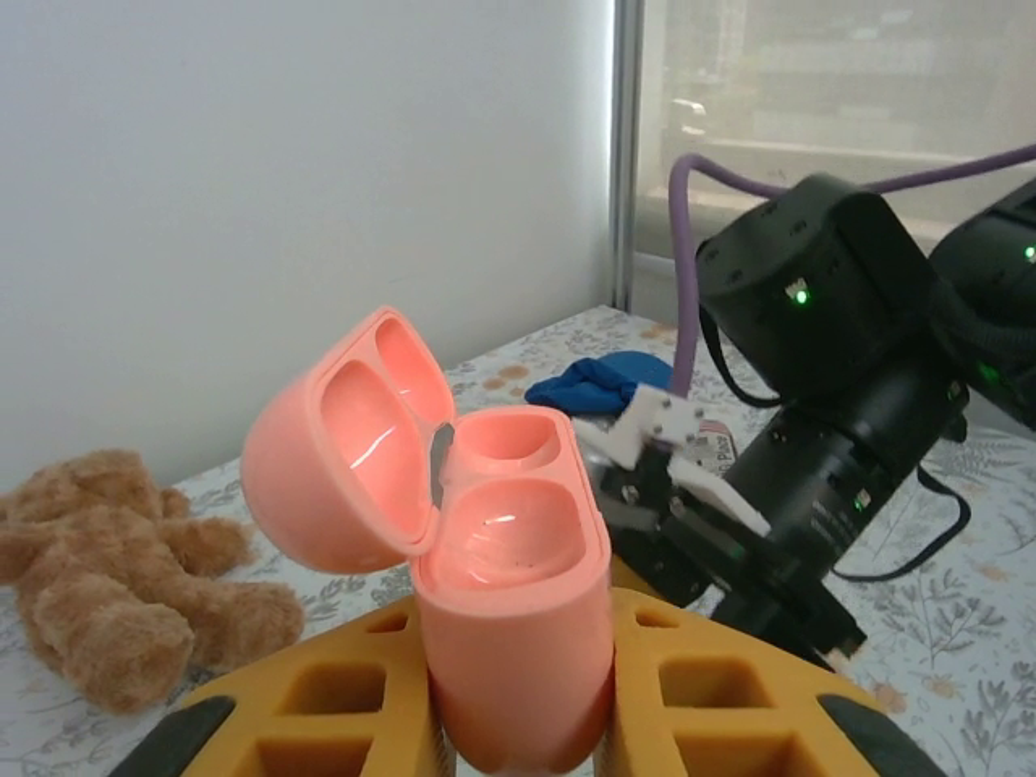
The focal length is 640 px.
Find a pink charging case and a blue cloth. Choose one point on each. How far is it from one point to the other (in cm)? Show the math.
Pink charging case: pixel (509, 559), depth ≈ 6.8 cm
Blue cloth: pixel (594, 387), depth ≈ 71.5 cm
Offset in the image plane ≈ 9.6 cm
Depth offset = 71.5 - 6.8 = 64.7 cm
Straight-line distance = sqrt(offset in the image plane^2 + depth offset^2) = sqrt(9.6^2 + 64.7^2) = 65.4 cm
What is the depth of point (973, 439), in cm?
66.5
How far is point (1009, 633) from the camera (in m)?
0.45
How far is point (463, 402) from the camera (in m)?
0.78
